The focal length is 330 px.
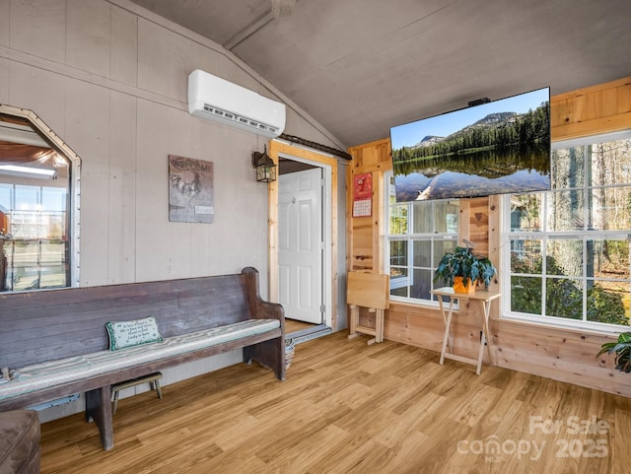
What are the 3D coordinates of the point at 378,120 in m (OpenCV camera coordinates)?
(0.71, -1.31, 3.77)

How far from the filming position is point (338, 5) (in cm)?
254

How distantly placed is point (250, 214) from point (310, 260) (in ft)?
4.19

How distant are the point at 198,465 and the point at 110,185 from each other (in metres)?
1.97

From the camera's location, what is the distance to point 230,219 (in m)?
3.20

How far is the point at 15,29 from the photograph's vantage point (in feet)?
6.98

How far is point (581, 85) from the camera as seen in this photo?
107 inches

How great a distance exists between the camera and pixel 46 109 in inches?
88.1

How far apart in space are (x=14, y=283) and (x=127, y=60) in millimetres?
1782

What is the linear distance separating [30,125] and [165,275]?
4.42 feet

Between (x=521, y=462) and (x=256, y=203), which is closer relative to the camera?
(x=521, y=462)

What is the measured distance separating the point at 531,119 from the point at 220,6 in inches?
103

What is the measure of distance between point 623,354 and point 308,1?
130 inches

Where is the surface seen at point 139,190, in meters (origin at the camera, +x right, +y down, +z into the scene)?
(-1.38, -0.36, 2.63)

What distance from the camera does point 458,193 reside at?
3.16m

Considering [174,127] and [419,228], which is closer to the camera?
[174,127]

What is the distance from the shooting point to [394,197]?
4105 mm

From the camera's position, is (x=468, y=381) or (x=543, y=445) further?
(x=468, y=381)

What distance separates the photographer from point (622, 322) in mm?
2625

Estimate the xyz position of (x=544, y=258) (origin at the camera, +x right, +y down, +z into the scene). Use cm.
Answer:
(205, 19, 298)

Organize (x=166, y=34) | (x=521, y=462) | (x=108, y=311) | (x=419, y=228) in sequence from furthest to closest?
(x=419, y=228) → (x=166, y=34) → (x=108, y=311) → (x=521, y=462)

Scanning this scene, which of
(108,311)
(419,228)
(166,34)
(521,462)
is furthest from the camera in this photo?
(419,228)

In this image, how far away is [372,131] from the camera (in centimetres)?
397
